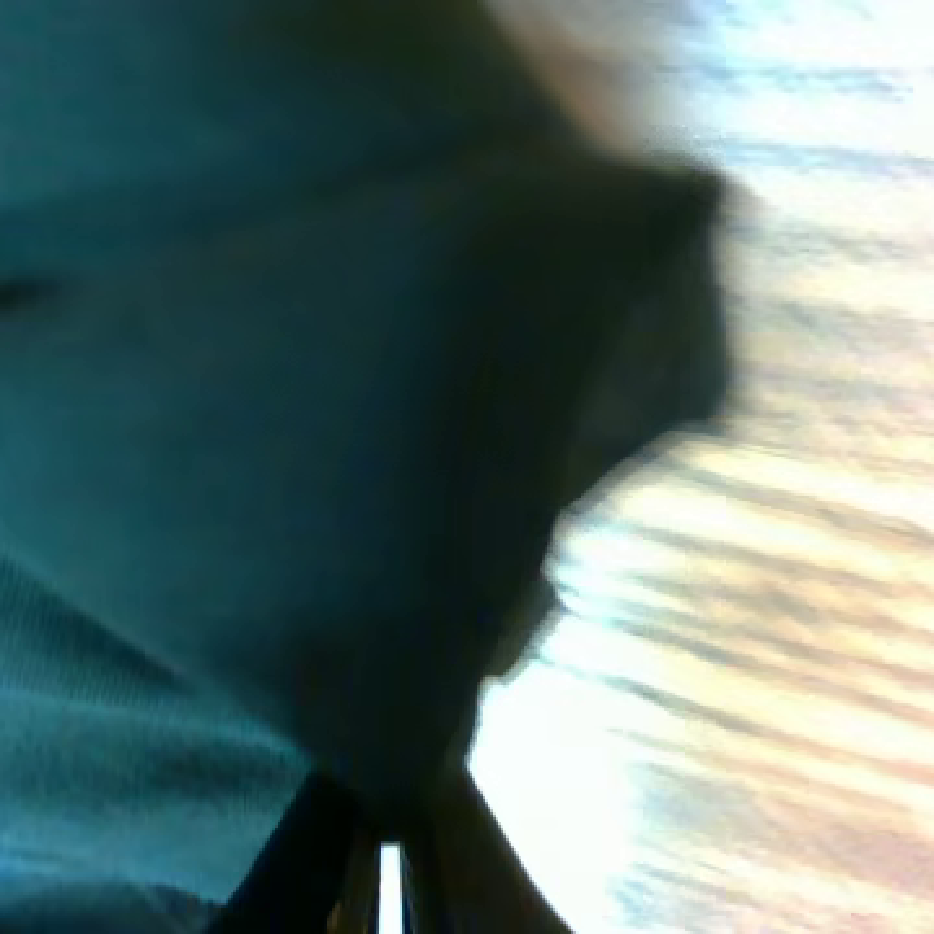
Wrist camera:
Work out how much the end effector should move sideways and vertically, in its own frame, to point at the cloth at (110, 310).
1.5 inches left, 1.7 inches up
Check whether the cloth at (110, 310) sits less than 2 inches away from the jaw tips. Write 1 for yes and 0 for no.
0
